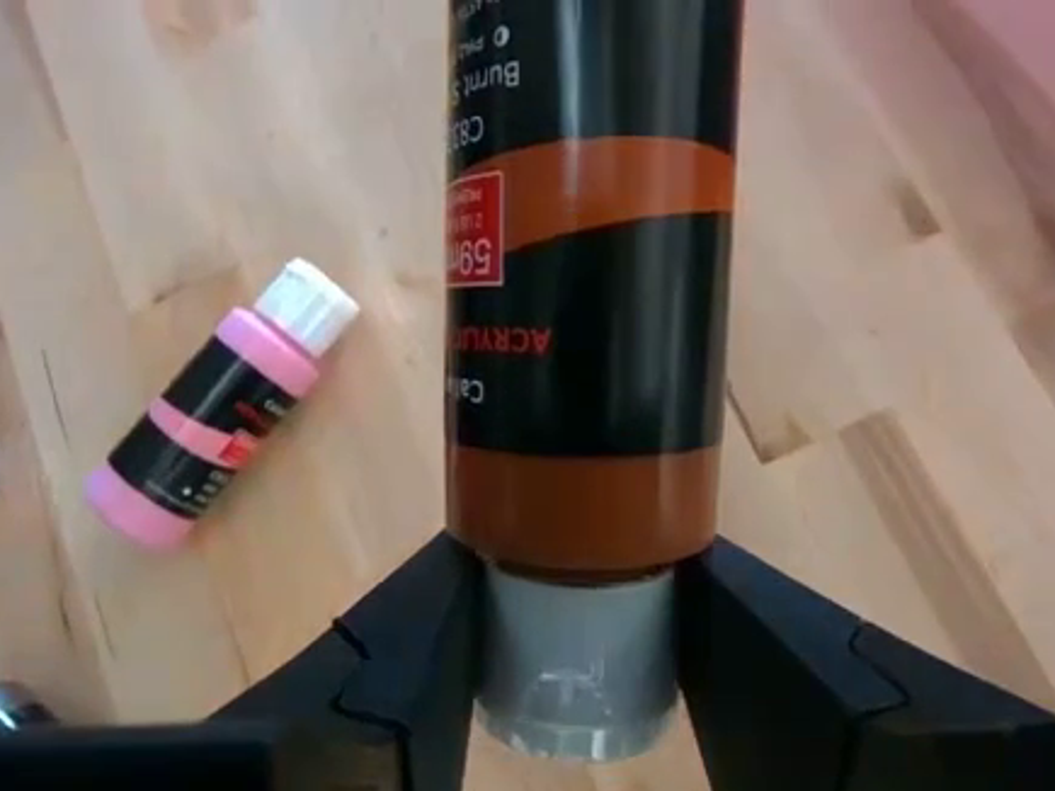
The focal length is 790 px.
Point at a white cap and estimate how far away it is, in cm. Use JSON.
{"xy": [306, 304], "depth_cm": 24.5}
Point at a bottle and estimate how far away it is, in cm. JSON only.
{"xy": [253, 372], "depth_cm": 23.8}
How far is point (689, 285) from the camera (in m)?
0.083
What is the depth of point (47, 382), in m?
0.280
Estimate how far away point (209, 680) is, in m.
0.251
